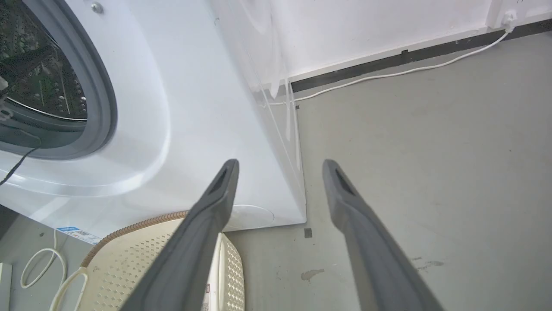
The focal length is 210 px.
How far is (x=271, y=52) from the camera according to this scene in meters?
0.42

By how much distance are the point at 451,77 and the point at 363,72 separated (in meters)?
0.26

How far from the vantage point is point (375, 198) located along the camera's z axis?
0.46 metres

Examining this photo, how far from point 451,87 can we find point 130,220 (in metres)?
0.90

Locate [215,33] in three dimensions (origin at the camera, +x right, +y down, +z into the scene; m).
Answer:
(-0.047, -0.097, 0.169)

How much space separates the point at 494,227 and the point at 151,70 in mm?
583

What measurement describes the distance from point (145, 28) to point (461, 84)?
772mm

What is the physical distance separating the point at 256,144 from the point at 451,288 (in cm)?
39.2

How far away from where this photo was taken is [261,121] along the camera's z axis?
239mm

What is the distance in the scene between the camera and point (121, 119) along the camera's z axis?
26.4 centimetres

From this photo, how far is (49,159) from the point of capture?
324 mm

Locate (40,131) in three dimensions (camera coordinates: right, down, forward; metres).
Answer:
(-0.394, -0.036, 0.339)

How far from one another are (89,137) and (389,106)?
2.273 feet

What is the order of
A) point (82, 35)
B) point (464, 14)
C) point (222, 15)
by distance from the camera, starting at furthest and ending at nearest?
point (464, 14)
point (82, 35)
point (222, 15)

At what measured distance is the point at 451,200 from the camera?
0.41 m

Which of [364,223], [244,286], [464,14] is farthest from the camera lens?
[464,14]

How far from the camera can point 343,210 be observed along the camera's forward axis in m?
0.08

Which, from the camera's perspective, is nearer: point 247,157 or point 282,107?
point 247,157

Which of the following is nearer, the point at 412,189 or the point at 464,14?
the point at 412,189

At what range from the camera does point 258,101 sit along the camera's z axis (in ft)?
0.77

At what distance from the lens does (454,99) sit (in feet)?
1.84

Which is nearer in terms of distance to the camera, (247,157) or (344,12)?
(247,157)

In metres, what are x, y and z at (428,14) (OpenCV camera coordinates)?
(0.459, -0.409, 0.599)
